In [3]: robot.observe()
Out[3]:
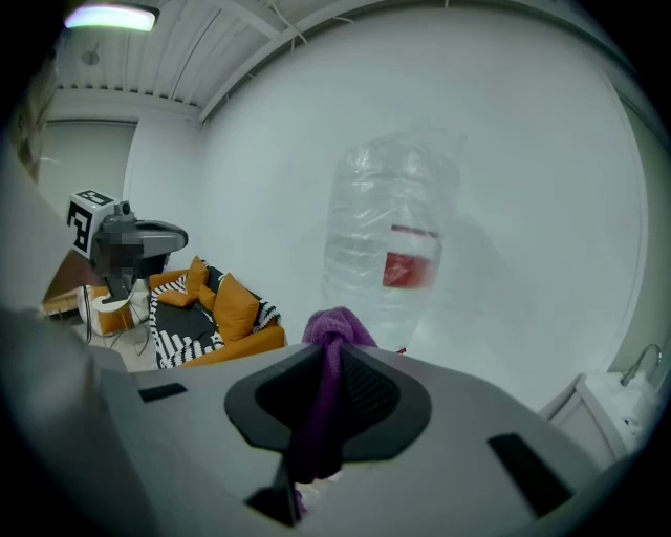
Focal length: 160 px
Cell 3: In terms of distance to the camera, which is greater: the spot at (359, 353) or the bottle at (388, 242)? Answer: Between the spot at (359, 353) and the bottle at (388, 242), the more distant from the lens is the bottle at (388, 242).
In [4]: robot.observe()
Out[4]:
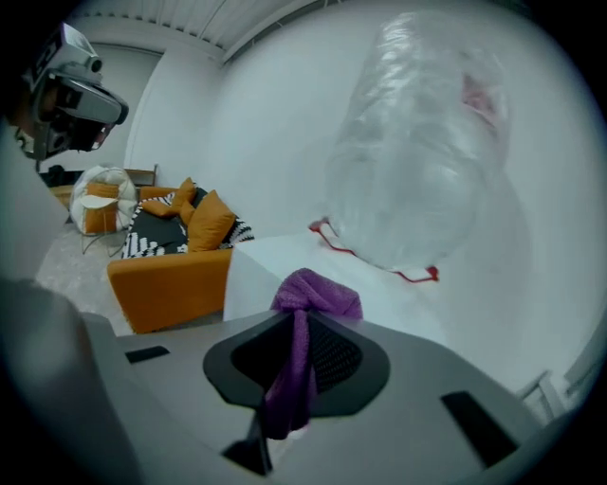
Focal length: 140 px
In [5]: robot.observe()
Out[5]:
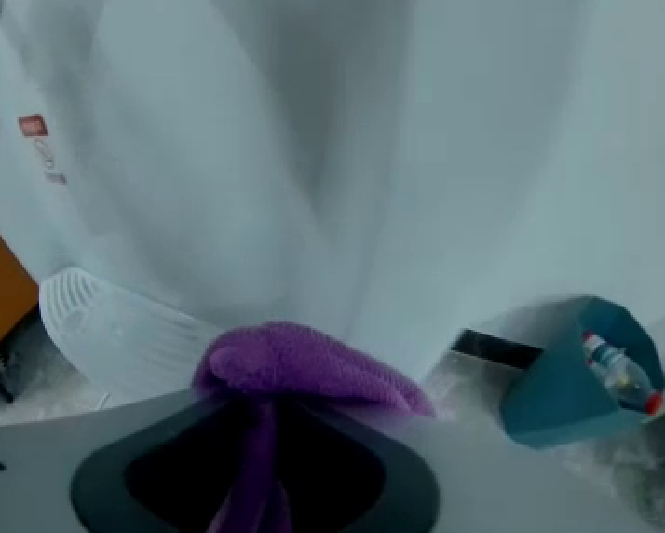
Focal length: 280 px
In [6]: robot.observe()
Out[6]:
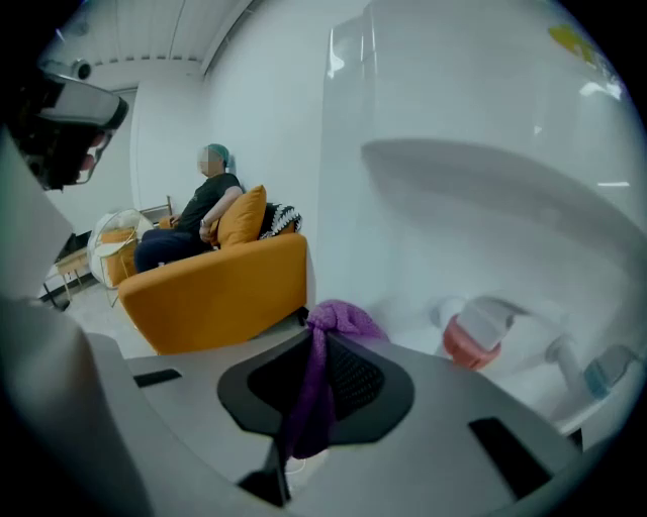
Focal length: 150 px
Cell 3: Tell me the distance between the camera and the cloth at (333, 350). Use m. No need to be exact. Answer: Seen from the camera, the cloth at (333, 350) lies at a depth of 0.10 meters.
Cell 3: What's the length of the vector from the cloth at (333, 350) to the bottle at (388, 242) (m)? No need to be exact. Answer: The distance separating the cloth at (333, 350) and the bottle at (388, 242) is roughly 0.19 meters.
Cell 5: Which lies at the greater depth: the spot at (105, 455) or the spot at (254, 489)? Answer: Depth comparison of the spot at (105, 455) and the spot at (254, 489): the farther is the spot at (254, 489).
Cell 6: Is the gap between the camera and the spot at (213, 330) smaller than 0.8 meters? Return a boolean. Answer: true
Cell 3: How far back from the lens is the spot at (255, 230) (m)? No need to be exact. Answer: Along the camera's viewing axis, the spot at (255, 230) is 0.96 meters out.
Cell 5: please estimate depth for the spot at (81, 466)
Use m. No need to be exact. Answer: The depth of the spot at (81, 466) is 0.04 meters.
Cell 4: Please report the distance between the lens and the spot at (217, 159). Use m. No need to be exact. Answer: The z-distance from the camera to the spot at (217, 159) is 1.05 meters.
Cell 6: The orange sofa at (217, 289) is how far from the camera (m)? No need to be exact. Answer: Along the camera's viewing axis, the orange sofa at (217, 289) is 0.43 meters out.
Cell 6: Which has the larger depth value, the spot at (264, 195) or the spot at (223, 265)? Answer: Ranking the spot at (264, 195) and the spot at (223, 265) by depth, the farther comes out as the spot at (264, 195).
